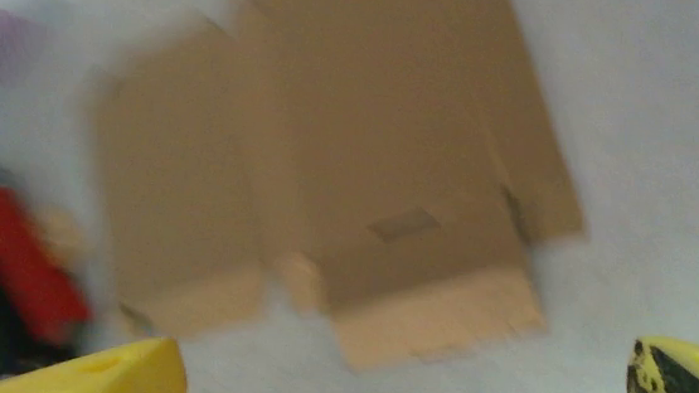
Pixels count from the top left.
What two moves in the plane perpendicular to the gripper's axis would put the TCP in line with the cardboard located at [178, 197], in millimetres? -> left 189 mm, then down 128 mm
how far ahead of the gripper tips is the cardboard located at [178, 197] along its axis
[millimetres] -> 299 mm
